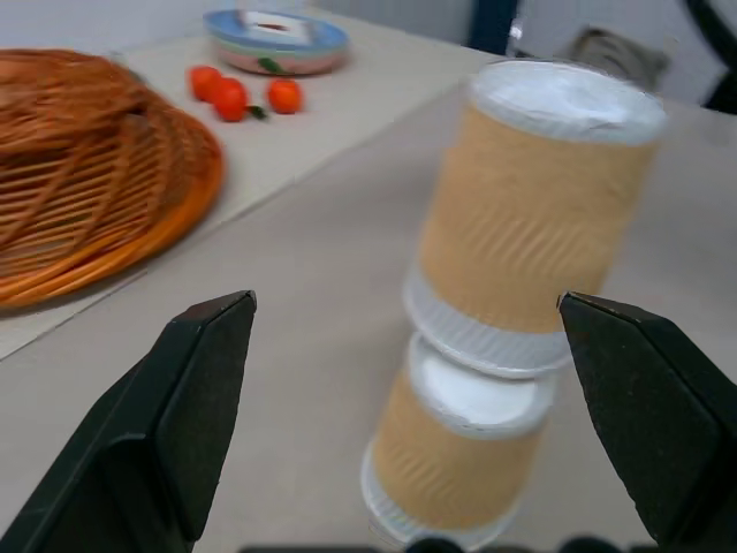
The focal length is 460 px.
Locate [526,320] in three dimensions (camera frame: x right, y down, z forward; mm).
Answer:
(47, 13, 134)

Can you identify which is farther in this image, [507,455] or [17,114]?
[17,114]

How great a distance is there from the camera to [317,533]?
0.601ft

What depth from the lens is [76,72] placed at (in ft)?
1.057

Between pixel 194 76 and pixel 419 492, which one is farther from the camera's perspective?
pixel 194 76

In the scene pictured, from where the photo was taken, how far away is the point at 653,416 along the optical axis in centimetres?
7.1

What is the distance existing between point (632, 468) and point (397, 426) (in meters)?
0.097

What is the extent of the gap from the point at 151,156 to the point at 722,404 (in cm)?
31.7

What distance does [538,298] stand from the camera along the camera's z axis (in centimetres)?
12.8

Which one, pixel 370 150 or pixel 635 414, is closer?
pixel 635 414

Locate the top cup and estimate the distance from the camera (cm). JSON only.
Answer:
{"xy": [530, 220], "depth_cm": 11.6}

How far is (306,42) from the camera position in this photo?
22.53 inches

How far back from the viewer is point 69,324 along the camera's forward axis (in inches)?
10.00

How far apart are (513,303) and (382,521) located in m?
0.114

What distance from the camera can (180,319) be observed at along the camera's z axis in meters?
0.078

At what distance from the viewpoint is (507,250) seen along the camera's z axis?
0.399 feet

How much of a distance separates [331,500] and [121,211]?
0.206 meters

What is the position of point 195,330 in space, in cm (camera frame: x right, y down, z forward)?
(-2.9, 0.9, 7.4)
